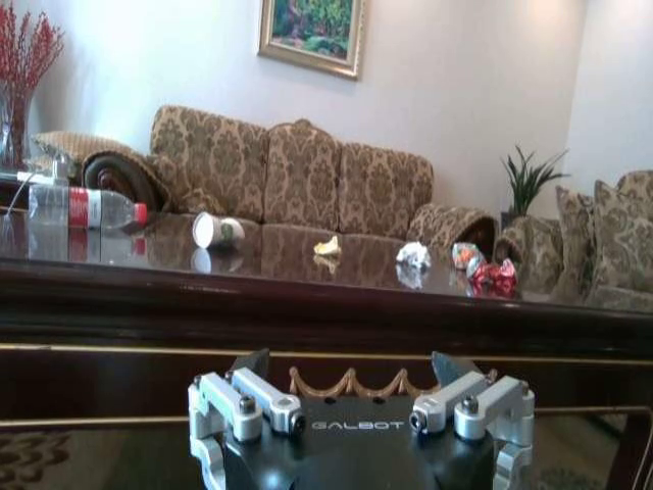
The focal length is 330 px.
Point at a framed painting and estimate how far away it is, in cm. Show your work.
Location: (311, 35)
Endpoints: (259, 31), (363, 40)
Apparent size = sqrt((363 - 259)^2 + (40 - 31)^2) = 104 px
Real size ≈ 81.3 cm
Distance from the camera = focal length * real size / apparent size = 330 * 81.3 / 104 = 258.0 cm
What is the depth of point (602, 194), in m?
1.669
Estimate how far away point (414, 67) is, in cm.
280.2
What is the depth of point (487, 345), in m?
0.691
